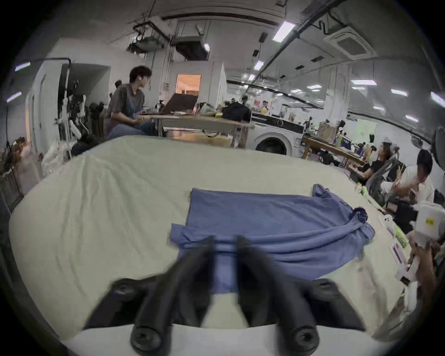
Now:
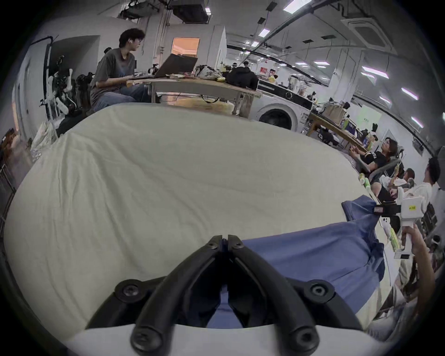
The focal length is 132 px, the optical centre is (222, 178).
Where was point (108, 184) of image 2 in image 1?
[122, 192]
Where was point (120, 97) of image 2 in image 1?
[131, 130]
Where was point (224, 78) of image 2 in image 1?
[221, 113]
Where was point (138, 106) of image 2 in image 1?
[147, 138]
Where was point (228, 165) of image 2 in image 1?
[218, 183]
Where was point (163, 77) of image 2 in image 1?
[168, 114]
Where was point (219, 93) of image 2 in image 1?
[218, 128]
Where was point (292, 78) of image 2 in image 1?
[283, 106]
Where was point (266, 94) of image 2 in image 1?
[259, 125]
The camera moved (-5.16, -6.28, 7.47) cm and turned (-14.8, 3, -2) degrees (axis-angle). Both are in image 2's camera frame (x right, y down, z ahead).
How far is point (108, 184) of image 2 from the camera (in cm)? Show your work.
Match in image 1: (122, 192)
Lens distortion: too large to triangulate
Estimated depth ≈ 22.1 cm
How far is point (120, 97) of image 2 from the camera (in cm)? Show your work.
Match in image 1: (131, 130)
Lens distortion: too large to triangulate
Estimated depth ≈ 72.7 cm
